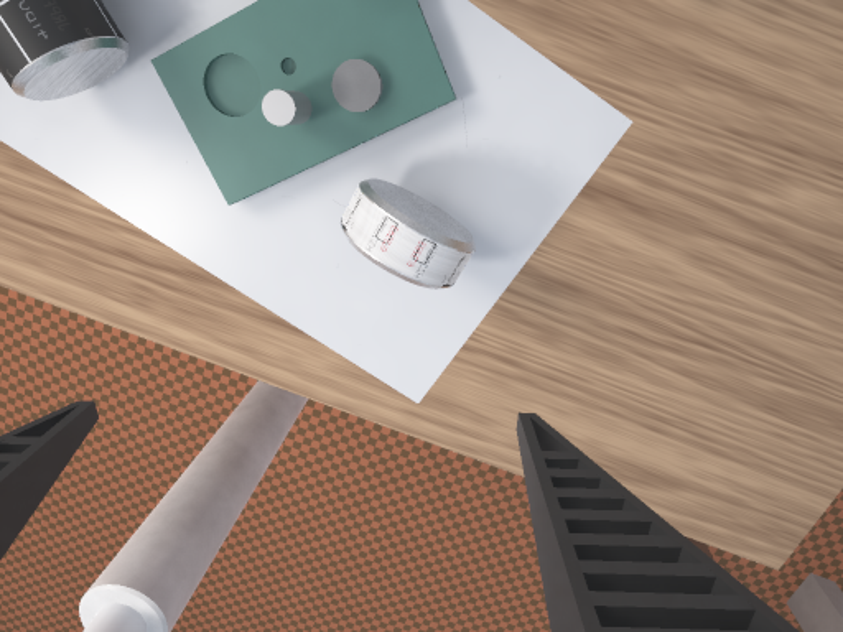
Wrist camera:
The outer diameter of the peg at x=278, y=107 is 2 cm.
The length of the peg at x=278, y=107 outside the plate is 4 cm.
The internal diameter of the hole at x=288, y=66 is 1 cm.
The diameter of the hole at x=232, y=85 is 4 cm.
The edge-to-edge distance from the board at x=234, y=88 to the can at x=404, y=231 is 3 cm.
